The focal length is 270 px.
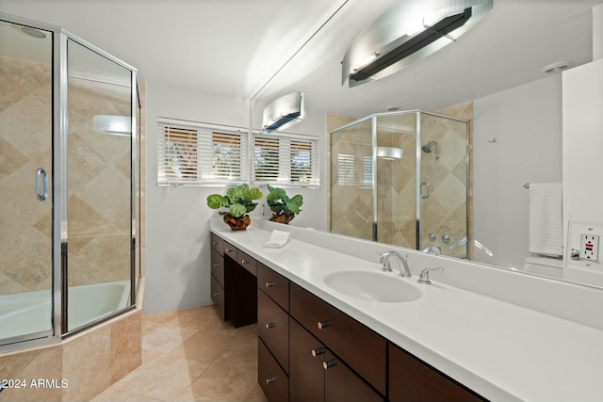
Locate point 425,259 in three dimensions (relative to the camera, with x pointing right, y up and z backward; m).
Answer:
(0.52, -0.24, -1.13)

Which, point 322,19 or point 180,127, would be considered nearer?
point 322,19

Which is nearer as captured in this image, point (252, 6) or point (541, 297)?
point (541, 297)

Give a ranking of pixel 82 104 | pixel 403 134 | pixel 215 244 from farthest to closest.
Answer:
1. pixel 215 244
2. pixel 82 104
3. pixel 403 134

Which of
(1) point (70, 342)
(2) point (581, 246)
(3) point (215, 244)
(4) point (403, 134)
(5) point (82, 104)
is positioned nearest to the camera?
(2) point (581, 246)

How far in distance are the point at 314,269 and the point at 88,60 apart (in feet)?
6.43

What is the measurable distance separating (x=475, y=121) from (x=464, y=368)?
751mm

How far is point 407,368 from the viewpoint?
604 mm

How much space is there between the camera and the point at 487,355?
537 millimetres

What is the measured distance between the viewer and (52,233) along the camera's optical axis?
59.7 inches

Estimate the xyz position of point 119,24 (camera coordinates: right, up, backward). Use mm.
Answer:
(-1180, 1140, -1751)

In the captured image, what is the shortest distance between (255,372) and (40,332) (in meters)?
1.21

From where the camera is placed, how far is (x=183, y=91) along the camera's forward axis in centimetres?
266

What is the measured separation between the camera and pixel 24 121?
83.0 inches

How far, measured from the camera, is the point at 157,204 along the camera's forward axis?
2600mm

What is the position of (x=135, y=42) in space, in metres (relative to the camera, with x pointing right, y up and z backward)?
(-1.20, 1.14, -1.95)

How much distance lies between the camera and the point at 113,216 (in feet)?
6.93

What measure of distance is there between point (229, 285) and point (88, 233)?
1.11 meters

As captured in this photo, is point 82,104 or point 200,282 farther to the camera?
point 200,282

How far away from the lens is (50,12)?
1641 mm

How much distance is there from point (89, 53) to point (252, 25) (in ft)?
3.43

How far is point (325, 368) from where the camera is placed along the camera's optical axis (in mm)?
903

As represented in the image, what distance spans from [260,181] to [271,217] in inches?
14.4
